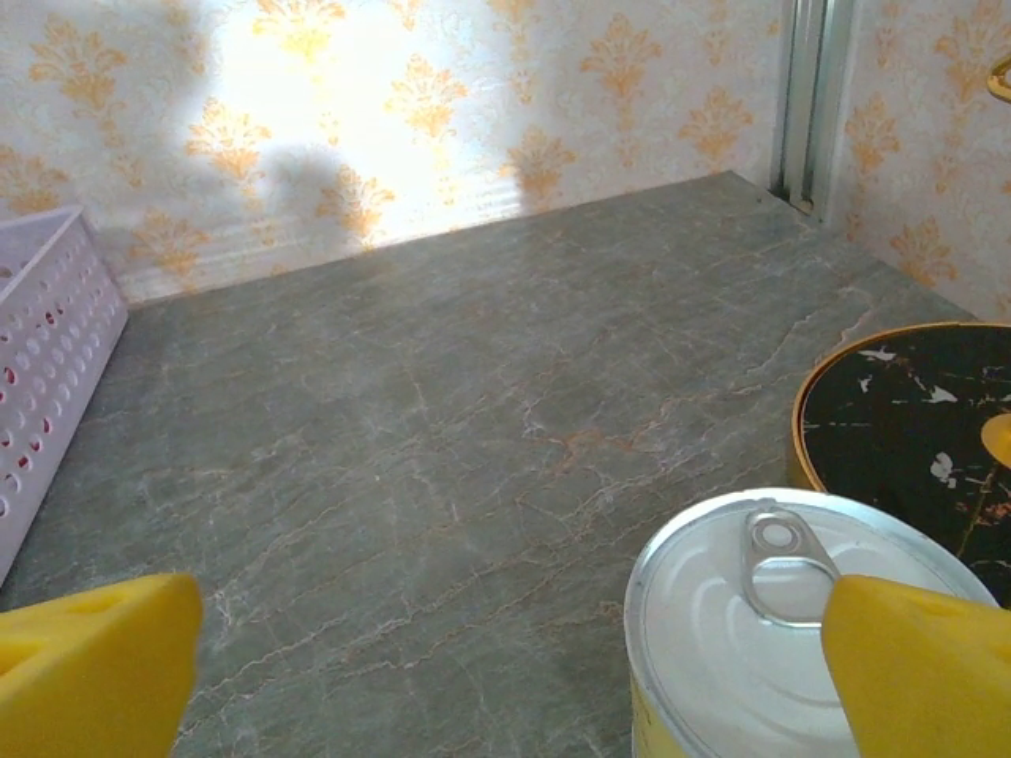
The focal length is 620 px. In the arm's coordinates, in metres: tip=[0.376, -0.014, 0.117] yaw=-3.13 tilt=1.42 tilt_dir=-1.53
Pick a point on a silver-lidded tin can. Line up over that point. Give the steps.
Silver-lidded tin can: pixel (711, 634)
Spot straight below the gripper: below the picture
Gap right in the picture: about 0.035 m
Gap up in the picture: about 0.018 m
Picture right, in the arm's axes = (cos(yaw), sin(yaw)) = (cos(-3.13), sin(-3.13)) = (-1.000, -0.012)
Picture up, in the arm's axes = (-sin(yaw), cos(yaw)) = (0.012, -1.000)
Move = gap right * picture right + gap up * picture up = 0.035 * (-1.000, -0.012) + 0.018 * (0.012, -1.000) = (-0.035, -0.018) m
Target = tip + move = (0.376, -0.014) + (-0.035, -0.018) = (0.341, -0.032) m
Distance to move = sqrt((-0.035)^2 + (-0.018)^2) = 0.039 m
Already lined up (within 0.02 m)? 0.039 >= 0.02, so no
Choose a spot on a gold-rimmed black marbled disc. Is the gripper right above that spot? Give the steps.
Gold-rimmed black marbled disc: pixel (893, 411)
Spot straight below the gripper: below the picture
Gap right in the picture: about 0.128 m
Gap up in the picture: about 0.123 m
Picture right, in the arm's axes = (cos(yaw), sin(yaw)) = (cos(-3.13), sin(-3.13)) = (-1.000, -0.012)
Picture up, in the arm's axes = (-sin(yaw), cos(yaw)) = (0.012, -1.000)
Move = gap right * picture right + gap up * picture up = 0.128 * (-1.000, -0.012) + 0.123 * (0.012, -1.000) = (-0.127, -0.125) m
Target = tip + move = (0.376, -0.014) + (-0.127, -0.125) = (0.249, -0.139) m
Distance to move = sqrt((-0.127)^2 + (-0.125)^2) = 0.178 m
Lined up (within 0.02 m)? 0.178 >= 0.02, so no
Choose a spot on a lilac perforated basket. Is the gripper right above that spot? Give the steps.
Lilac perforated basket: pixel (48, 349)
Spot straight below the gripper: below the picture
Gap right in the picture: about -0.259 m
Gap up in the picture: about 0.219 m
Picture right, in the arm's axes = (cos(yaw), sin(yaw)) = (cos(-3.13), sin(-3.13)) = (-1.000, -0.012)
Picture up, in the arm's axes = (-sin(yaw), cos(yaw)) = (0.012, -1.000)
Move = gap right * picture right + gap up * picture up = -0.259 * (-1.000, -0.012) + 0.219 * (0.012, -1.000) = (0.262, -0.216) m
Target = tip + move = (0.376, -0.014) + (0.262, -0.216) = (0.638, -0.230) m
Distance to move = sqrt(0.262^2 + (-0.216)^2) = 0.340 m
Lined up (within 0.02 m)? 0.340 >= 0.02, so no
